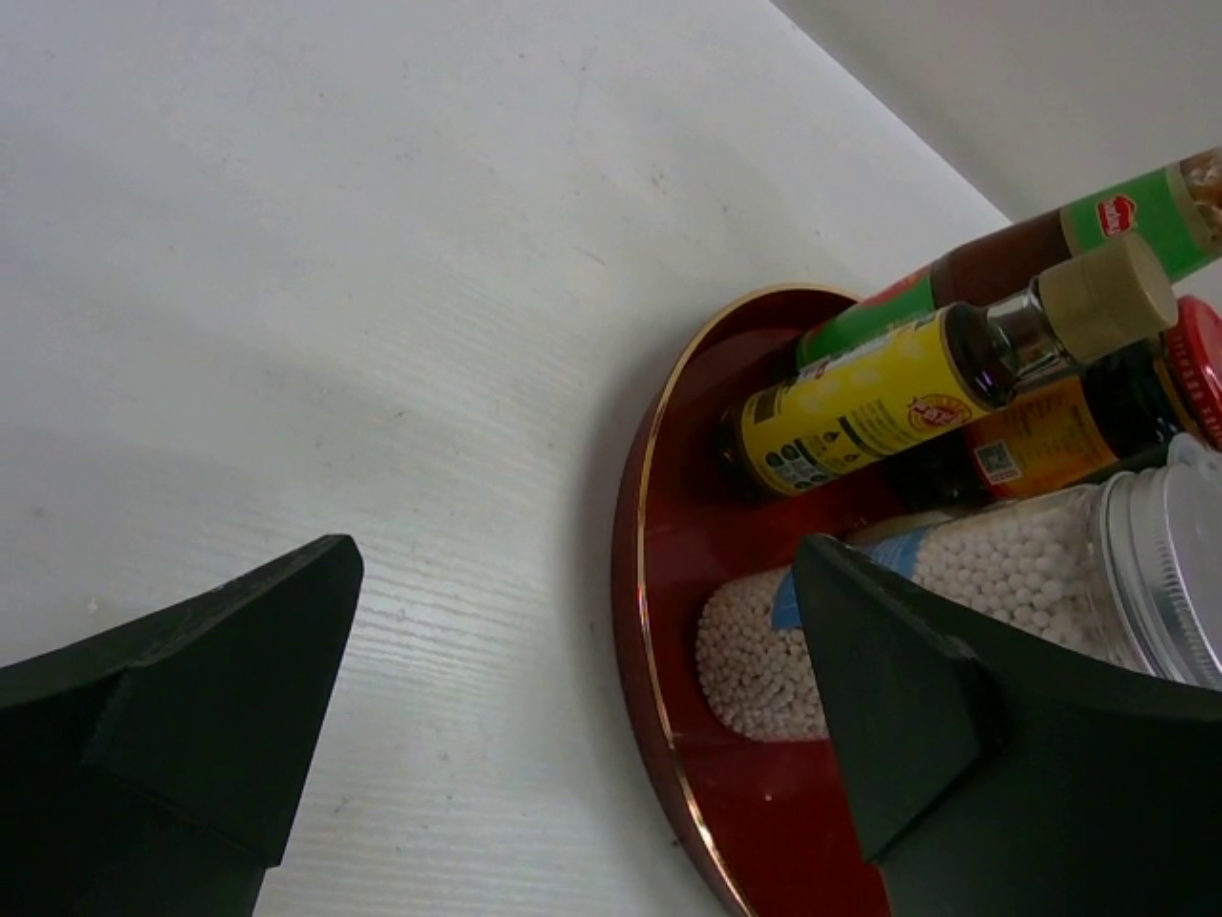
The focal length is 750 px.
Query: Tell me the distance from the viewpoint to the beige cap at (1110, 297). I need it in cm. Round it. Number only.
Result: 20
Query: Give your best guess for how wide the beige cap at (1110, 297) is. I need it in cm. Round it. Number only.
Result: 3
